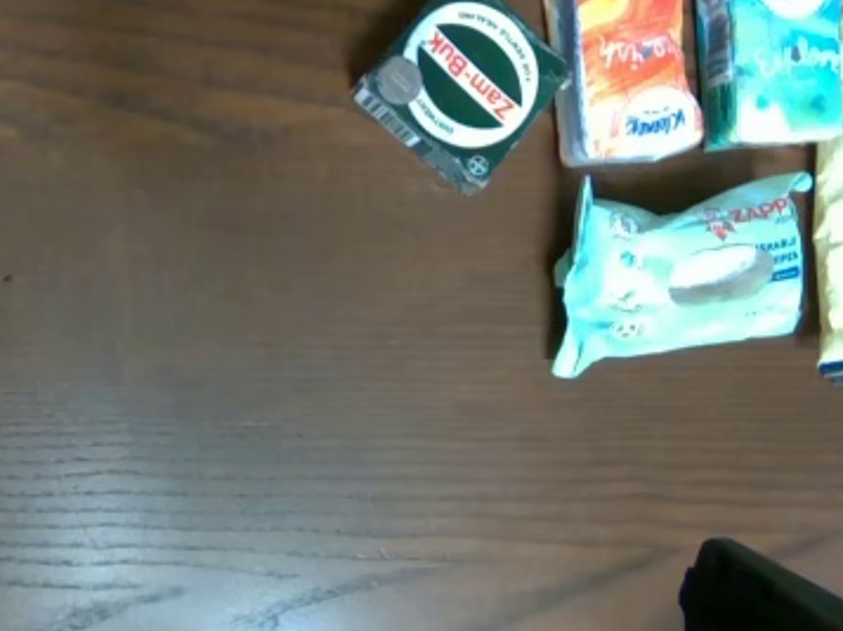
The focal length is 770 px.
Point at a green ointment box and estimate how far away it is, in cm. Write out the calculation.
Pixel: (468, 76)
Opposite edges: (410, 147), (520, 20)
Size in pixels = √((520 − 410)² + (147 − 20)²) = 168 px
Real size ≈ 6.5 cm
Distance = focal length × real size / size in pixels = 770 × 6.5 / 168 = 29.8 cm
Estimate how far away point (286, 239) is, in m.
0.313
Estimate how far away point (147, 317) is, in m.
0.306
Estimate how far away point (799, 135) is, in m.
0.318
